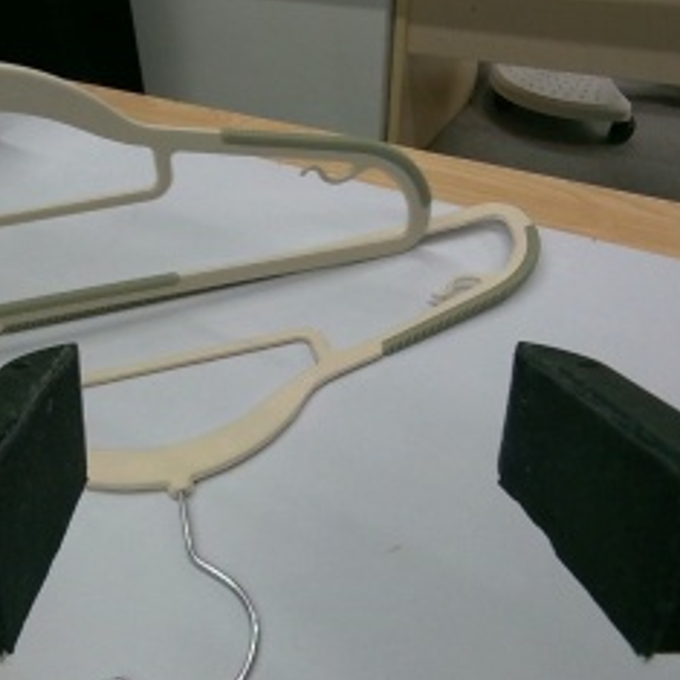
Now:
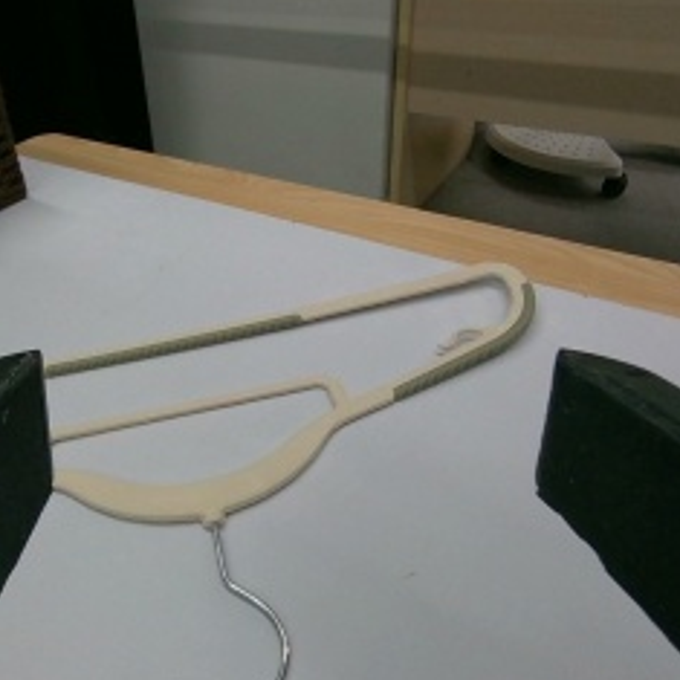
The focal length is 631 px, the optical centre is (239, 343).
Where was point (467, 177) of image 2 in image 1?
[468, 123]
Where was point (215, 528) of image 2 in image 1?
[182, 496]
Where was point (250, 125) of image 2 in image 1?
[243, 68]
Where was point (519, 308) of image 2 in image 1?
[521, 253]
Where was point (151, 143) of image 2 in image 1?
[141, 84]
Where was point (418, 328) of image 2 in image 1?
[410, 276]
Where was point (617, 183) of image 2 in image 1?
[625, 128]
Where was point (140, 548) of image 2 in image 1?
[100, 519]
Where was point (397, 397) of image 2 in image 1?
[385, 352]
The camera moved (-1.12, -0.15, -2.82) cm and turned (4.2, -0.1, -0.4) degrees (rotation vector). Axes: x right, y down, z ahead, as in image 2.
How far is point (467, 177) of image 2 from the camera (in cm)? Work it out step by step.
Match in image 1: (468, 123)
Lens distortion: small
With the camera's turn undone = (468, 123) rotated by (-4.2, 0.1, 0.4) degrees = (465, 175)
Disparity in x = 465 - 467 = -2 px, too small to triangulate
Depth ~ 184.4 cm
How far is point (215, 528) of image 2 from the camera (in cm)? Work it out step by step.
Match in image 1: (182, 496)
Lens distortion: small
With the camera's turn undone = (182, 496) rotated by (-4.2, 0.1, 0.4) degrees = (181, 546)
Disparity in x = 181 - 215 = -34 px
Pixels from centre = 181 - 239 = -58 px
Depth = (focal length * move right - pixels from centre * move ahead) / disparity = (631 * (-1.12) - (-58) * (-2.82)) / (-34) = (-706.72 - 163.56) / (-34) = -870.28 / (-34) = 25.6 cm
